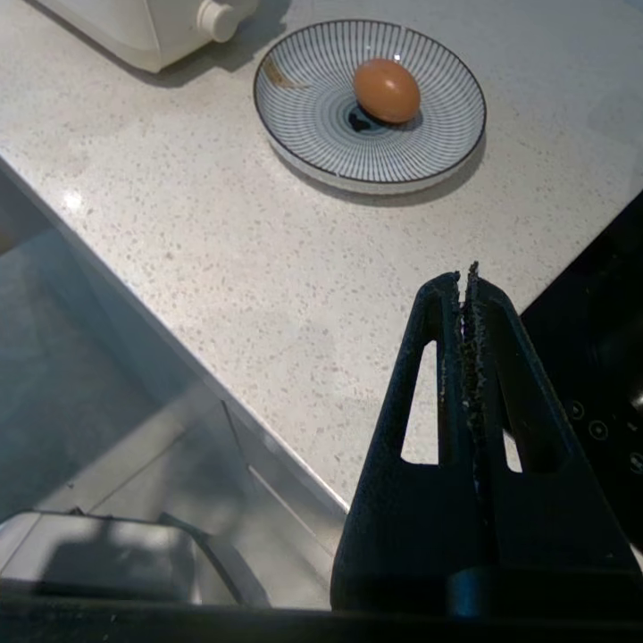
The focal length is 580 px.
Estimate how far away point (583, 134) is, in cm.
49.9
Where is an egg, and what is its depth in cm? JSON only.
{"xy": [386, 91], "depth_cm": 43.7}
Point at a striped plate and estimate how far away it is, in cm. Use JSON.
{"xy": [304, 125], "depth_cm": 44.9}
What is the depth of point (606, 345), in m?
0.386
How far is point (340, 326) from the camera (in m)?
0.377
